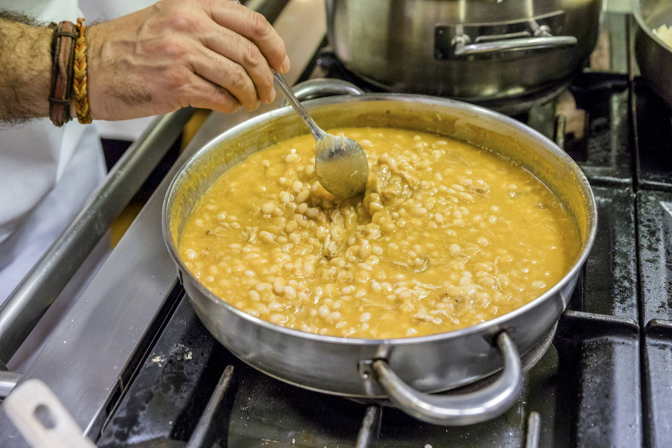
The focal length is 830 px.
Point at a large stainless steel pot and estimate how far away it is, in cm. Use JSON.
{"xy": [391, 356], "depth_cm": 52.9}
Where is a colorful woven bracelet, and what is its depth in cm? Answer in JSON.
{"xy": [80, 77], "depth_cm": 65.8}
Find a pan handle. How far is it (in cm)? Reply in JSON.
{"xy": [462, 402], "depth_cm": 50.1}
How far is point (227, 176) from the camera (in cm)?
78.2
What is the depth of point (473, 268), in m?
0.661
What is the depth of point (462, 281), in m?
0.640
